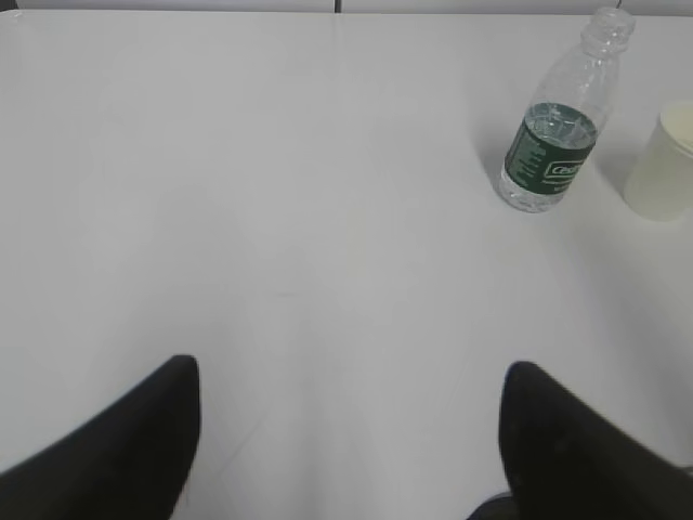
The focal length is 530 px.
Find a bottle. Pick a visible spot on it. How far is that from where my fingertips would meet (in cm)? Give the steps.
Where the fingertips would meet: pixel (358, 399), depth ≈ 12.0 cm
Bottle: pixel (554, 134), depth ≈ 41.3 cm
Ahead = object depth − fingertip depth = 41.3 − 12.0 = 29.3 cm
Right of the fingertips ≈ 15.8 cm
Down from the fingertips ≈ -11.8 cm
Distance = √(ahead² + right² + down²) = √(29.3² + 15.8² + (-11.8)²) = 35.3 cm
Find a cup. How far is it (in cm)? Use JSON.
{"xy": [663, 165], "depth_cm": 43.9}
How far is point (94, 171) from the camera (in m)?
0.462
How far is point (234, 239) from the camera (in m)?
0.427
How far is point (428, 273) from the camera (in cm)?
42.2
